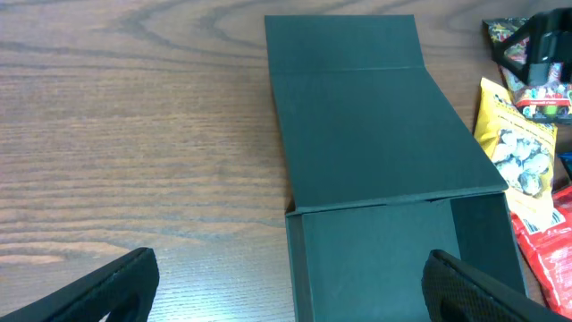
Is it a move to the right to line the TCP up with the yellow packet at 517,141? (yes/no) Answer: yes
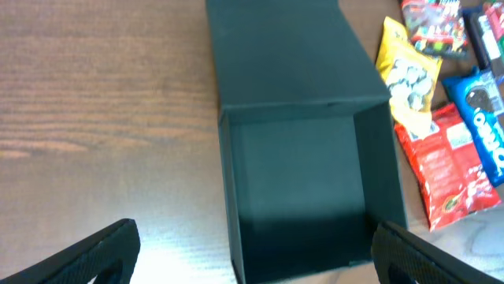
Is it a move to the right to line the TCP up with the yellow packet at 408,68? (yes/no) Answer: yes
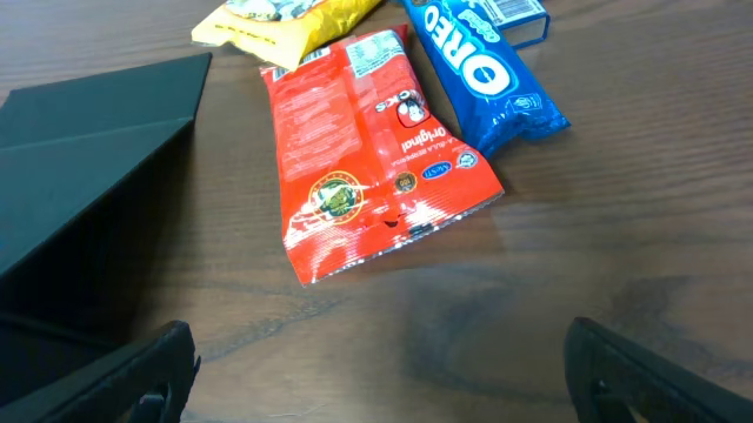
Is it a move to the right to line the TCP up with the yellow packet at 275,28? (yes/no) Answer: no
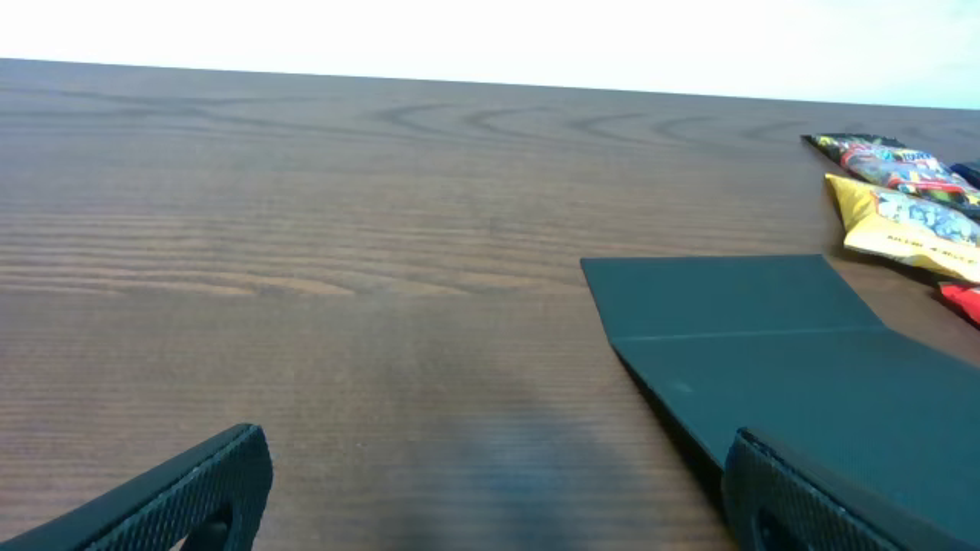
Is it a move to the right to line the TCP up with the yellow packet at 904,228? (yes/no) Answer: yes
